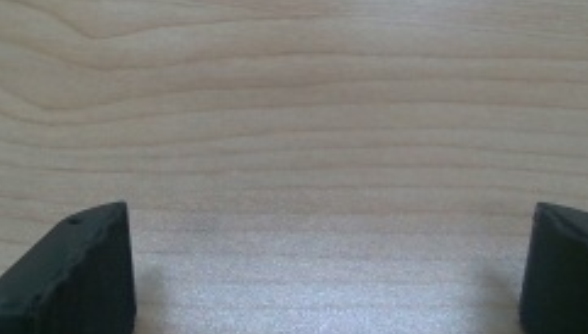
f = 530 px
**Question:** Is pixel [159, 327] or is pixel [501, 32] the farther one from the camera? Answer in JSON.
**Answer:** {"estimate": "pixel [501, 32]"}

**Question:** Estimate how far from the lens pixel [450, 203] is. Use millimetres. Answer in JSON.
**Answer:** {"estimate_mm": 119}

**Question:** Can you tell how much farther the camera is from pixel [196, 49] than from pixel [1, 259]? Use millimetres. Answer in JSON.
**Answer:** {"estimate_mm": 33}

**Question:** Out of pixel [218, 49] and pixel [257, 318], which one is the farther away? Answer in JSON.
**Answer:** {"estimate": "pixel [218, 49]"}

**Question:** What is the distance between pixel [218, 49] and pixel [450, 203], measured point to point? Use millimetres. Answer in JSON.
**Answer:** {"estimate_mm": 71}

